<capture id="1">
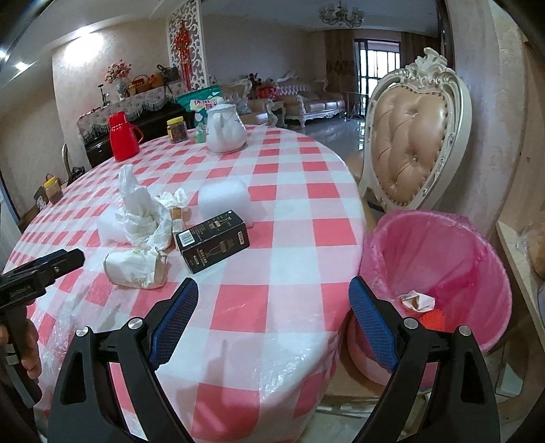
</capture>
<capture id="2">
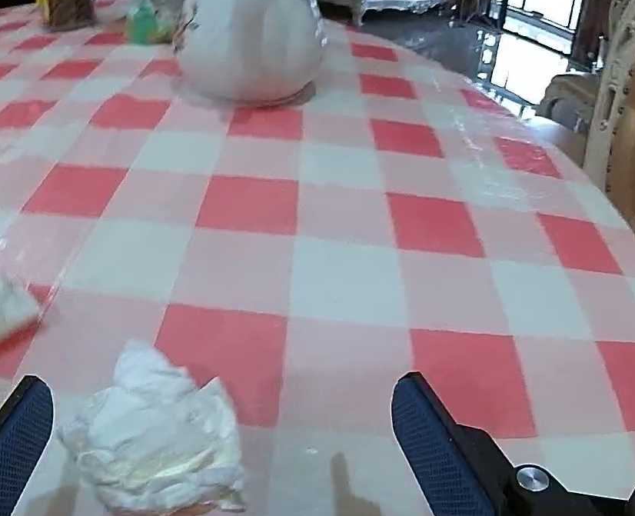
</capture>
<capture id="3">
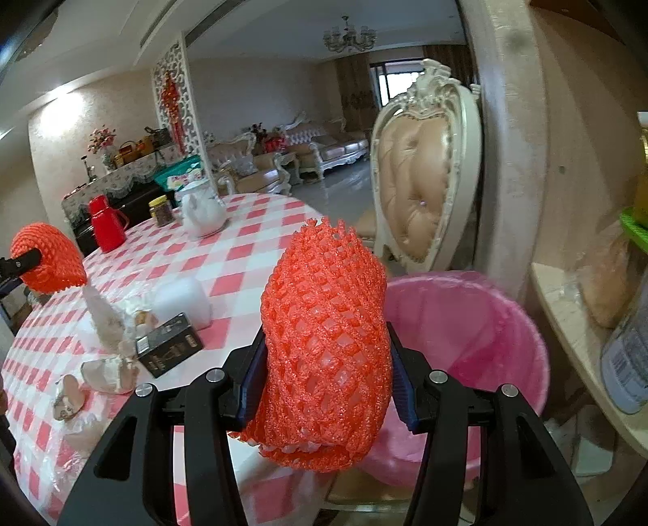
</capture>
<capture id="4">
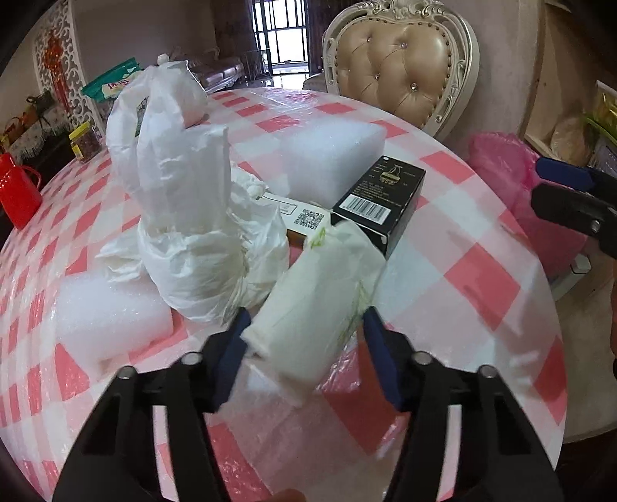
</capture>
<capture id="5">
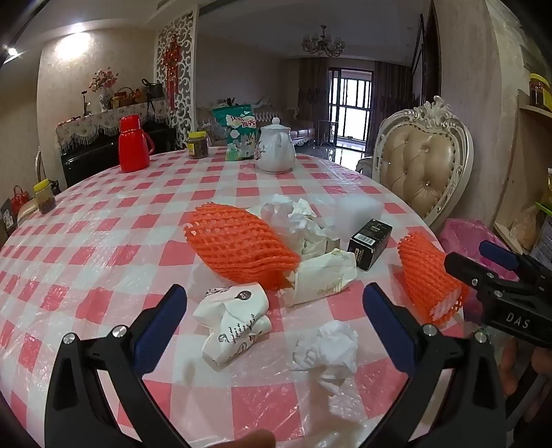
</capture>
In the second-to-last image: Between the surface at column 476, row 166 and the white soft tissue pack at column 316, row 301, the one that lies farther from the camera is the surface at column 476, row 166.
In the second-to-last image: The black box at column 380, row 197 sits 14.1 cm from the camera.
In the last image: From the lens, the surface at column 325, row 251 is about 28.1 cm away.
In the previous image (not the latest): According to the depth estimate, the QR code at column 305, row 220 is 16.5 cm from the camera.
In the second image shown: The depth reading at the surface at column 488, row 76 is 332.0 cm.
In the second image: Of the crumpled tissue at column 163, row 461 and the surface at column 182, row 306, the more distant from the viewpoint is the surface at column 182, row 306.
